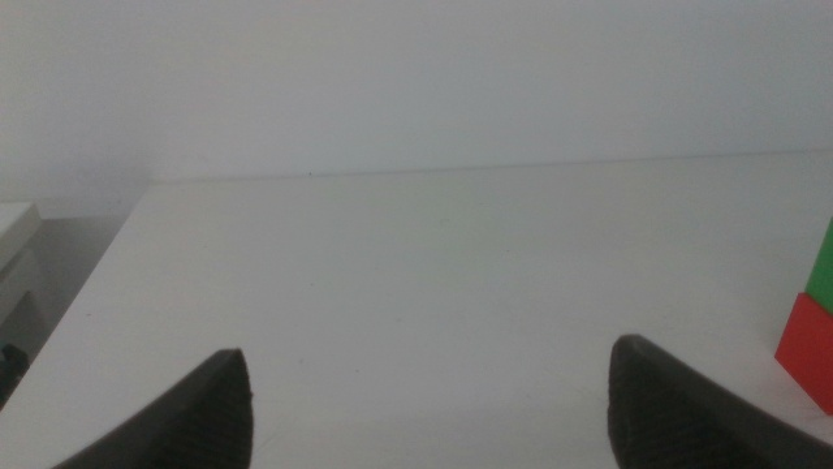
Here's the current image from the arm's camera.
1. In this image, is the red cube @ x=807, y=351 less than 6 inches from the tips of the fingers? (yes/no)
No.
